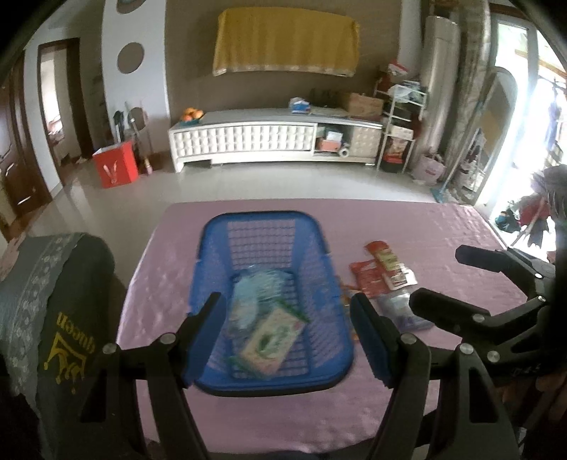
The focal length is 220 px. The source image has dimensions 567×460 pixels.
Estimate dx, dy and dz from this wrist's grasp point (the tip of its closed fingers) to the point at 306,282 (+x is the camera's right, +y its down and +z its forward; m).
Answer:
(0.033, 0.041, 0.229)

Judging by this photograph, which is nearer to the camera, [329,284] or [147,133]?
[329,284]

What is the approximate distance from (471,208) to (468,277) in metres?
0.446

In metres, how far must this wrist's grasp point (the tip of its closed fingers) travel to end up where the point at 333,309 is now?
0.132

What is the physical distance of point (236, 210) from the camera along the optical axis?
547mm

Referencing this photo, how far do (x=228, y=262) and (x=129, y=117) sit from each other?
193.5 centimetres

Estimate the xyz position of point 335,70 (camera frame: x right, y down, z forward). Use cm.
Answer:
(39.2, -136.7, 135.4)

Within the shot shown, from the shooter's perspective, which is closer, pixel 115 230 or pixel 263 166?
pixel 115 230

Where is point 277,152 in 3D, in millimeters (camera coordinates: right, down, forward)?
(-72, -660, 1595)

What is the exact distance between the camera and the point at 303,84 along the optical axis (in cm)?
148.4

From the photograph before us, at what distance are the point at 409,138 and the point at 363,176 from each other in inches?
22.50

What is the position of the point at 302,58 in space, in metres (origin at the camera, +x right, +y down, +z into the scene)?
(0.121, -1.403, 1.275)

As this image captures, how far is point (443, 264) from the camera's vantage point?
0.448 meters

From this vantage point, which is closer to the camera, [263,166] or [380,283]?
[380,283]

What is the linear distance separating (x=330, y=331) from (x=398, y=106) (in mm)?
1823

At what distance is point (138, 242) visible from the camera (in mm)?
1039

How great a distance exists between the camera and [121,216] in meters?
1.176

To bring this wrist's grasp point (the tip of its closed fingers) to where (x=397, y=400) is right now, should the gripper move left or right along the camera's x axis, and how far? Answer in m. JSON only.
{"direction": "right", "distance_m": 0.033}

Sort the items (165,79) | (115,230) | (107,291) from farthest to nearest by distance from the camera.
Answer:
(165,79) → (115,230) → (107,291)

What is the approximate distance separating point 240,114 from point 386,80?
1265 millimetres

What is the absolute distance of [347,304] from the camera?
0.361 m

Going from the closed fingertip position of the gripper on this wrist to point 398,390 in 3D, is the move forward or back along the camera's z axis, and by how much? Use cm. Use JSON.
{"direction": "back", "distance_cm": 8.2}

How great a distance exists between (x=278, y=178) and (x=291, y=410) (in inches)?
57.49

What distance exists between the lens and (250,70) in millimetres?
1356

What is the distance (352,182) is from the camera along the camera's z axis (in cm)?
156.1

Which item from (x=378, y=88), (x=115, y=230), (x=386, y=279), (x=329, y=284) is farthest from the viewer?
(x=378, y=88)

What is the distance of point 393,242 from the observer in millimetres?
493
